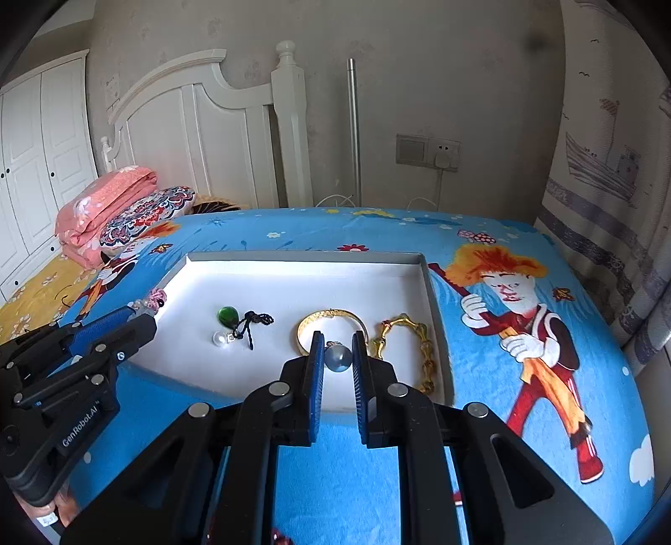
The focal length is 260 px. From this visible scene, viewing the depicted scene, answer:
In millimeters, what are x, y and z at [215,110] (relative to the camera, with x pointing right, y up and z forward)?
(-427, 586, 694)

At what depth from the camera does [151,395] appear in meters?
0.17

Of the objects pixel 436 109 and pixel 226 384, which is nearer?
pixel 226 384

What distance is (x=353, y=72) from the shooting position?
488mm

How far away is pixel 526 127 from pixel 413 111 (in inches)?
12.66

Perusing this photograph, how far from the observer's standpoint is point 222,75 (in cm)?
64.0

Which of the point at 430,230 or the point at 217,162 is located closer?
the point at 430,230

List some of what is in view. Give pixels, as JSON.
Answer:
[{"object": "black cord", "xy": [251, 316]}]

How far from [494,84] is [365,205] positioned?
550 millimetres

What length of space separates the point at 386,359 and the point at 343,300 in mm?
79

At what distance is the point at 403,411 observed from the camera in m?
0.07

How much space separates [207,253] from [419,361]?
27.1cm

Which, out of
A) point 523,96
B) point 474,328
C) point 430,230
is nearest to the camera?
point 474,328

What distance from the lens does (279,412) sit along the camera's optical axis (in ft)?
0.23

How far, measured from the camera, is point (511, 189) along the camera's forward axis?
582mm

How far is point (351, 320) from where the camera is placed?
0.769 feet

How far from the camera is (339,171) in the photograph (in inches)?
29.60

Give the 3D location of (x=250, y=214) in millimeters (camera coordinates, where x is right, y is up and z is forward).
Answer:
(-157, 114, 443)
